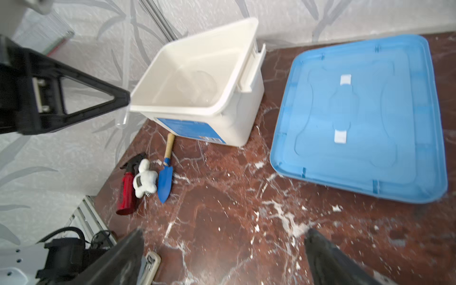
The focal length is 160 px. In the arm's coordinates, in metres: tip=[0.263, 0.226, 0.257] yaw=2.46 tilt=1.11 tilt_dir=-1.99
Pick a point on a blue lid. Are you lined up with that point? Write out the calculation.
Blue lid: at (358, 135)
Where the gripper would land if lowered straight down: (284, 248)
Offset right in the image ~ 0.170 m
Offset up in the image ~ 0.165 m
Image right, in the arm's axes = (cos(yaw), sin(yaw)) = (cos(2.46), sin(2.46)) = (-0.777, 0.630)
Image up, in the arm's axes = (-sin(yaw), cos(yaw)) = (-0.630, -0.777)
Move = offset right * image right + offset up * image up = 0.170 * (-0.777, 0.630) + 0.165 * (-0.630, -0.777) = (-0.236, -0.021) m
Goal = tip + move = (0.263, 0.226) + (-0.236, -0.021) = (0.027, 0.205) m
Length of the move = sqrt((-0.236)**2 + (-0.021)**2) = 0.237 m
Lined up (within 0.02 m)? 0.237 >= 0.02, so no
